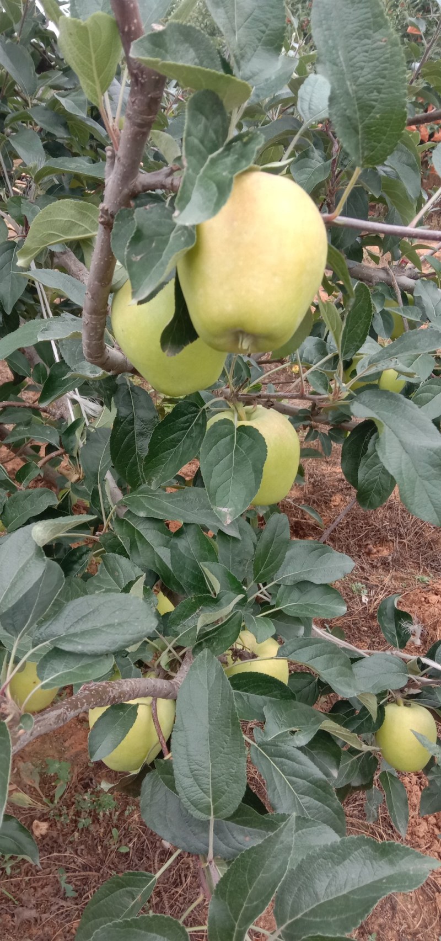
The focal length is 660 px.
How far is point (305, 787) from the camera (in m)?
0.500
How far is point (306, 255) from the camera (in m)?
0.298
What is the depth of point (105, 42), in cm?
31.5
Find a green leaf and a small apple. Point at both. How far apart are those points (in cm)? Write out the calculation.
Green leaf: at (208, 743), depth ≈ 40.0 cm
Small apple: at (255, 265), depth ≈ 28.7 cm
Difference in the image plane ≈ 25.7 cm
Depth difference = 40.0 − 28.7 = 11.3 cm
Total distance = √(difference in the image plane² + depth difference²) = √(25.7² + 11.3²) = 28.1 cm
